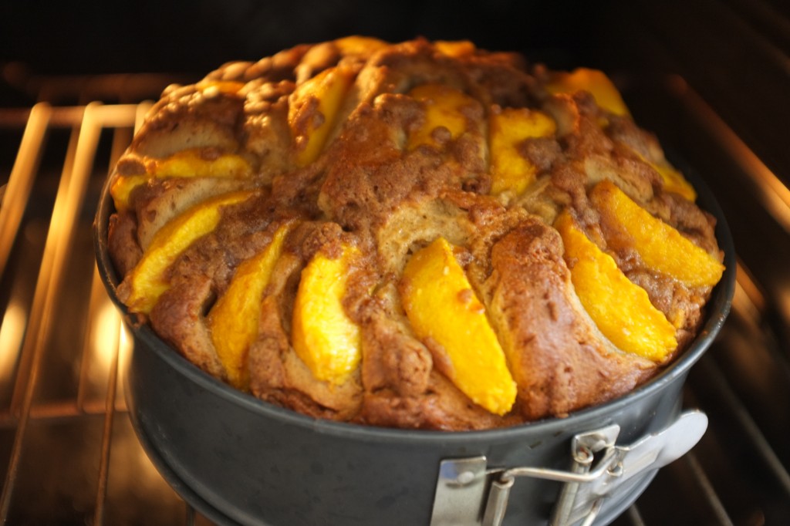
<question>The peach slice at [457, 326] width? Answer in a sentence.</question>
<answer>The real width of the peach slice at [457, 326] is roughly 0.9 inches.</answer>
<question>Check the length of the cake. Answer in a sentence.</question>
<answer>The length of the cake is about 8.8 inches.</answer>
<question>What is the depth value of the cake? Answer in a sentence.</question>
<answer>The cake lies at roughly 16.7 inches from the camera.</answer>
